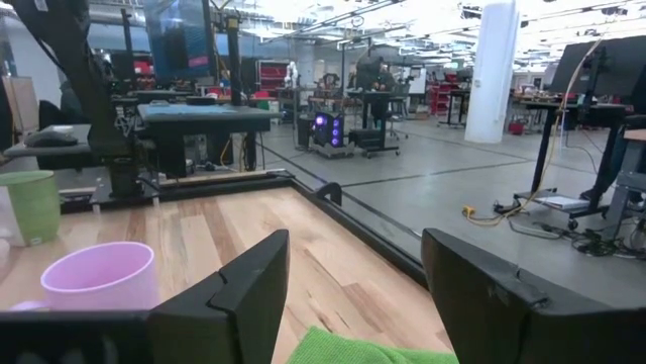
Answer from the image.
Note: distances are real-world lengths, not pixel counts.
[request] distance the spot at x=331, y=111 and the spot at x=348, y=271
[reply] 466.7 cm.
[request] Along the viewing direction, how far away is the spot at x=348, y=271?
[reply] 46.1 cm.
[request] 82 cm — is the spot at x=129, y=149 closer than that to the camera? Reply YES or NO.
[reply] YES.
[request] If you measured from the camera, how much farther would the spot at x=331, y=111 be than the spot at x=171, y=132?
[reply] 393.8 cm.
[request] quick q: the spot at x=400, y=229 farther from cam than the spot at x=320, y=156? Reply YES or NO.
[reply] NO.
[request] Need depth of the spot at x=316, y=286 from the camera.
[reply] 42.5 cm.
[request] how far apart the spot at x=171, y=132 and the spot at x=316, y=286
[reply] 82.1 cm.
